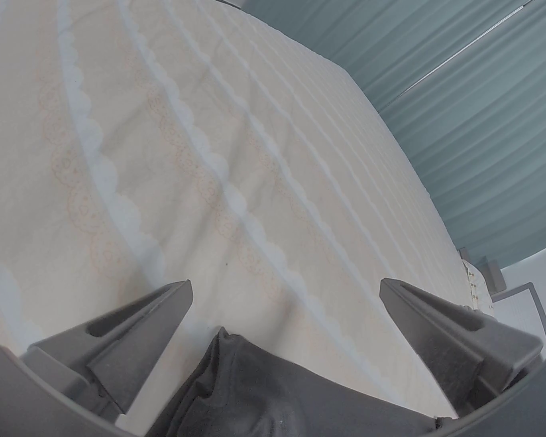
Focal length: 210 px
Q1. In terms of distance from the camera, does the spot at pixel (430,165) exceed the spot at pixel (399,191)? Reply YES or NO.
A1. YES

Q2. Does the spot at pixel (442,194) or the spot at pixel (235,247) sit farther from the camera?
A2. spot at pixel (442,194)

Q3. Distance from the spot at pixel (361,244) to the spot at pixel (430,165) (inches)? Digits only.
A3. 57.9

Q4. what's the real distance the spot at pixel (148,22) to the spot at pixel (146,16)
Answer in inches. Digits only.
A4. 0.6

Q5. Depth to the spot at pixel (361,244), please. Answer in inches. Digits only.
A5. 10.2

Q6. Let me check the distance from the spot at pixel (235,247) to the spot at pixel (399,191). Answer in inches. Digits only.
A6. 20.4

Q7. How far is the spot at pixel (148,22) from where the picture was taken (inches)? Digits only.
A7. 6.1

